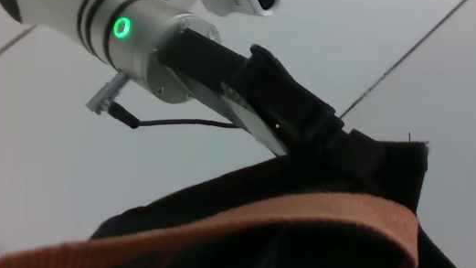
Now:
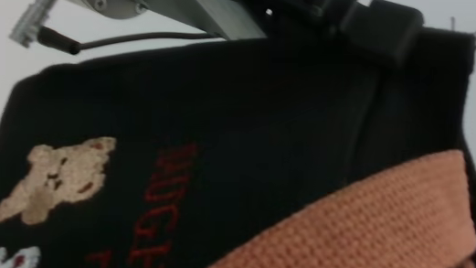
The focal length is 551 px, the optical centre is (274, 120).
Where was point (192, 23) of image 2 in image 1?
[224, 115]
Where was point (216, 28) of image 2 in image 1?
[241, 124]
